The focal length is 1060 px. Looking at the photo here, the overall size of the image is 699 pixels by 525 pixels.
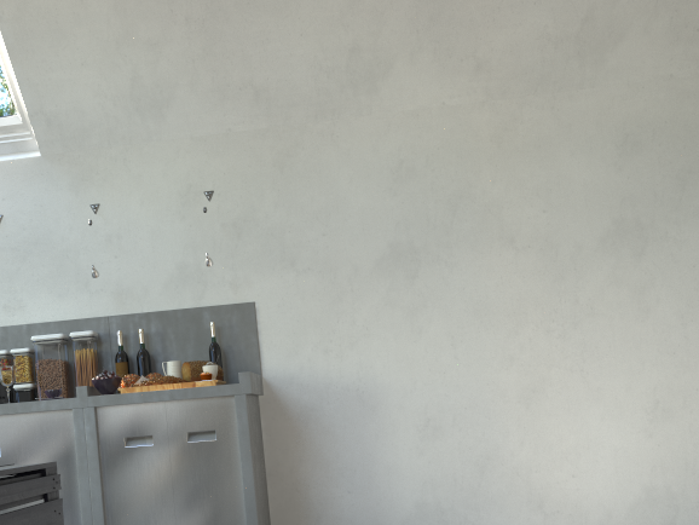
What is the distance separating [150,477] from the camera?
186 inches

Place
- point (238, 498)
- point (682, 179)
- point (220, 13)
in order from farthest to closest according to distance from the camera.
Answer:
1. point (682, 179)
2. point (220, 13)
3. point (238, 498)

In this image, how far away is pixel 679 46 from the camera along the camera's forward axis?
17.7ft

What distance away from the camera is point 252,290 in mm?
5389

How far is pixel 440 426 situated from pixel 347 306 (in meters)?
0.75

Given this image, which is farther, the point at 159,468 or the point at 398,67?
the point at 398,67

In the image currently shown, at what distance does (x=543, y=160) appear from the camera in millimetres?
5460

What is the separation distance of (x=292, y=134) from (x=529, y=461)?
2.00 m

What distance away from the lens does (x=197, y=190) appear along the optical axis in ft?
17.9

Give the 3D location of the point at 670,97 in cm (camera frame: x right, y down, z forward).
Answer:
(154, -78, 549)

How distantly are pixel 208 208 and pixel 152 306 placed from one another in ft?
1.91

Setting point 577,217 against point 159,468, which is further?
point 577,217

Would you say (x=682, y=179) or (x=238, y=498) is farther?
(x=682, y=179)

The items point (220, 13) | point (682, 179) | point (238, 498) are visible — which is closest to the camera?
point (238, 498)

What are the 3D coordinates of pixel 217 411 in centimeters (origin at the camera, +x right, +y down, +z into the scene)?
(-61, 68, 477)

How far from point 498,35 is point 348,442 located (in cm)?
208

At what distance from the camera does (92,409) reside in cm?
475

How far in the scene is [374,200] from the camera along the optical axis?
545 centimetres

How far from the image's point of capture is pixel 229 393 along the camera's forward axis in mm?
4752

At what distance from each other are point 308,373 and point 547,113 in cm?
174

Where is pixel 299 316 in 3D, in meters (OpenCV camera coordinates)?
(-0.26, 0.27, 5.37)

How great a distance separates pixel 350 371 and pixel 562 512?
1.22 metres

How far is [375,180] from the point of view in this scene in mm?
5461
